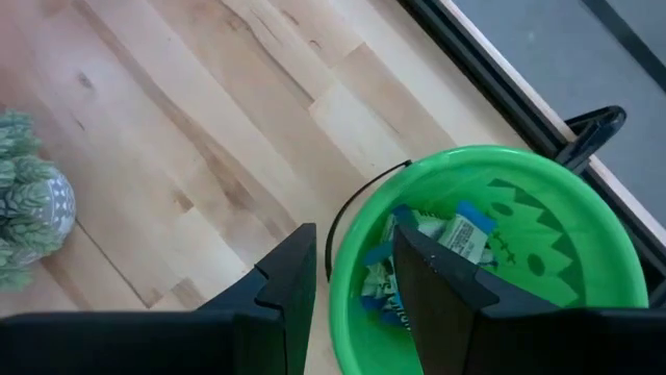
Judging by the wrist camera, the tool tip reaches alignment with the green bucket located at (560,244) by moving down.
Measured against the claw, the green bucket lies right.
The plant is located 240 mm from the end effector's fingertips.
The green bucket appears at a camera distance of 213 mm.
